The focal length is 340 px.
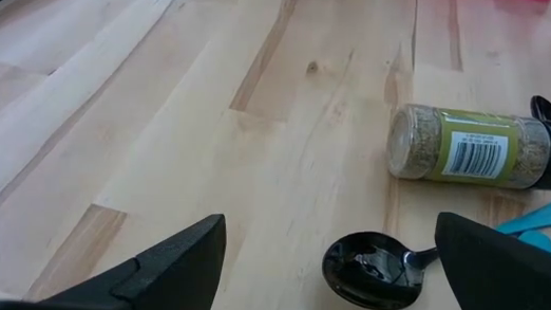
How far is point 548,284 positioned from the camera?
60 millimetres

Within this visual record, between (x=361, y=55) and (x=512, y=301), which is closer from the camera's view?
(x=512, y=301)

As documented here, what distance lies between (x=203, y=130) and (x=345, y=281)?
0.138 meters

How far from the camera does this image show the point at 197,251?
0.279ft

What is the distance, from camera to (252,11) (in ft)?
1.085

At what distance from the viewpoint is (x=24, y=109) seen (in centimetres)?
23.8

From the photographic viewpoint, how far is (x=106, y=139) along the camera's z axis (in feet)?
0.741

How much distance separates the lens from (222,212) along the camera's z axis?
196 mm

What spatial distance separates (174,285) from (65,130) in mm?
196

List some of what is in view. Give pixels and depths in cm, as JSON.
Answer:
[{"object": "black spoon", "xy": [371, 272], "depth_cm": 15.1}]

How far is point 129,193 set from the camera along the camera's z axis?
20.2 centimetres

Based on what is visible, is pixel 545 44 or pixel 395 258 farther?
pixel 545 44

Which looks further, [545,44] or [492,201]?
[545,44]

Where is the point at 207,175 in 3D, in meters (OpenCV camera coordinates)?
(-0.041, 0.012, 0.212)

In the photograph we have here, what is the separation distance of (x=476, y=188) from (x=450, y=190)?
0.019m

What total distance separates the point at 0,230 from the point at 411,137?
22.4cm

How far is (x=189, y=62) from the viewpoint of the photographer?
278 millimetres

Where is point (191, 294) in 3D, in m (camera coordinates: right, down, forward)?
(-0.020, 0.033, 0.082)
